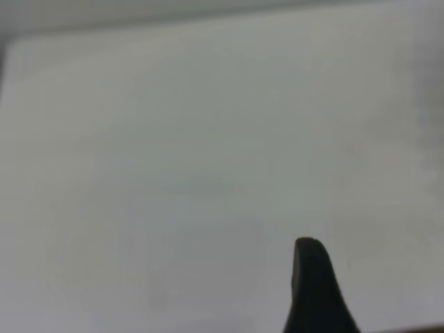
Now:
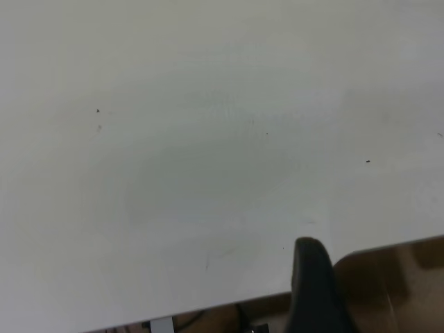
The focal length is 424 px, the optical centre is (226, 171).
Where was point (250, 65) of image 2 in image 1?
[254, 174]
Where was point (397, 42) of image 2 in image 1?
[373, 162]
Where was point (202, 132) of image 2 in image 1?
[213, 228]
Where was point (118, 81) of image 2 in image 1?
[148, 181]
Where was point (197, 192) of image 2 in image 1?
[207, 280]
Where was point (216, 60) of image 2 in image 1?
[228, 167]
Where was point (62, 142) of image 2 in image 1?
[99, 231]
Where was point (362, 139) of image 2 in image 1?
[343, 242]
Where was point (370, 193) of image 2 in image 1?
[349, 289]
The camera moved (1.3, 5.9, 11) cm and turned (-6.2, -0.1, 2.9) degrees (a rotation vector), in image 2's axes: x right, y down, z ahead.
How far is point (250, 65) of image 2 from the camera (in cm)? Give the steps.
In image 1: (254, 174)
Lens distortion: small
Corrected for the turn = (254, 174) rotated by (6.2, 0.1, -2.9) degrees = (254, 127)
Disparity in y = 127 − 65 = 62 px
Pixels from centre = 127 − 171 = -44 px
Depth = (focal length × move down − pixels from centre × move ahead) / disparity = (424 × 5.9 − (-44) × 11) / 62 = (2501.6 − (-484)) / 62 = 2985.6 / 62 = 48.2 cm
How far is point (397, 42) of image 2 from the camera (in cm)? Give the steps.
In image 1: (373, 162)
Lens distortion: small
Corrected for the turn = (373, 162) rotated by (6.2, 0.1, -2.9) degrees = (373, 108)
Disparity in y = 108 − 42 = 66 px
Pixels from centre = 108 − 171 = -63 px
Depth = (focal length × move down − pixels from centre × move ahead) / disparity = (424 × 5.9 − (-63) × 11) / 66 = (2501.6 − (-693)) / 66 = 3194.6 / 66 = 48.4 cm
